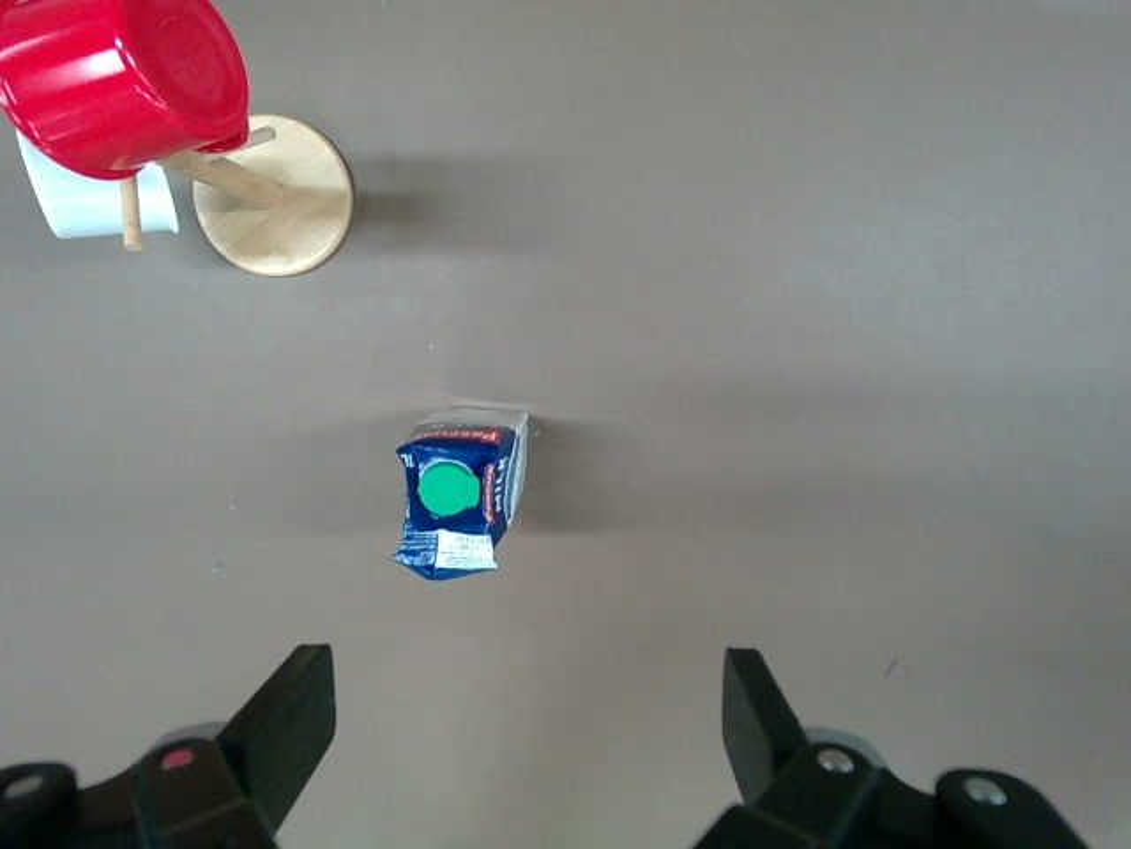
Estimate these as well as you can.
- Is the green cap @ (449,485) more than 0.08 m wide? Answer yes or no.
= no
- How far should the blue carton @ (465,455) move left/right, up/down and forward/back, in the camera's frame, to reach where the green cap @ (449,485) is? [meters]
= 0.008 left, 0.017 down, 0.009 back
